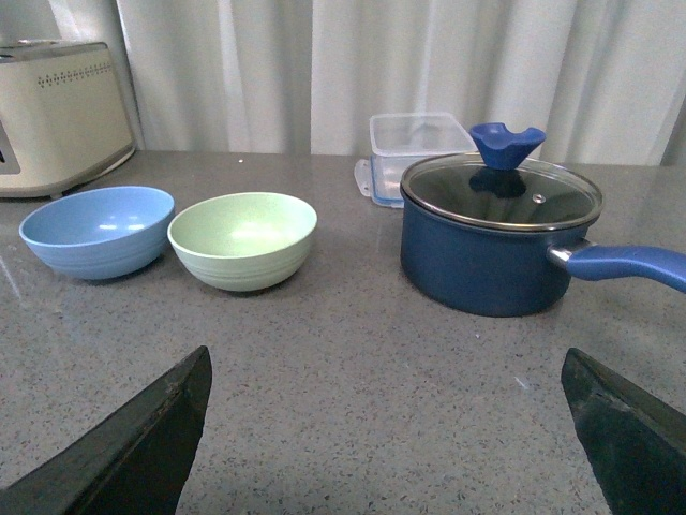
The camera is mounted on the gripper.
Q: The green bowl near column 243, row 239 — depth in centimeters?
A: 44.8cm
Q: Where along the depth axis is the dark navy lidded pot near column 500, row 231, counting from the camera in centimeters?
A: 31.1cm
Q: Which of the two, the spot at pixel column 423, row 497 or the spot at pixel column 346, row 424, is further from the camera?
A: the spot at pixel column 346, row 424
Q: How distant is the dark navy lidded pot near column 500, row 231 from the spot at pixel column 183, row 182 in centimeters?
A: 49.1cm
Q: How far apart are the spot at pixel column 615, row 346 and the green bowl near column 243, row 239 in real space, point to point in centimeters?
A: 35.0cm
